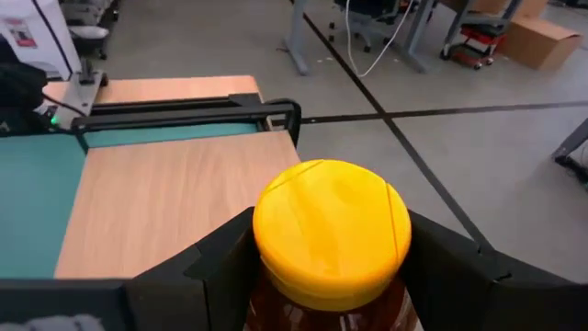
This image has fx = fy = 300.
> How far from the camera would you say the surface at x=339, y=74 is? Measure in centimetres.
255.8 cm
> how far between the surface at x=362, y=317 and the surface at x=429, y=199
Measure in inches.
68.1 in
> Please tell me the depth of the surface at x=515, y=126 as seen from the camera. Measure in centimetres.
227.5 cm
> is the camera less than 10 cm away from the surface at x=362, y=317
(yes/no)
Yes
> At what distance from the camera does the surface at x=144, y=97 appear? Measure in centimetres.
57.2 cm
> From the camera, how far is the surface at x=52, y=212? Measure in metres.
0.384 m
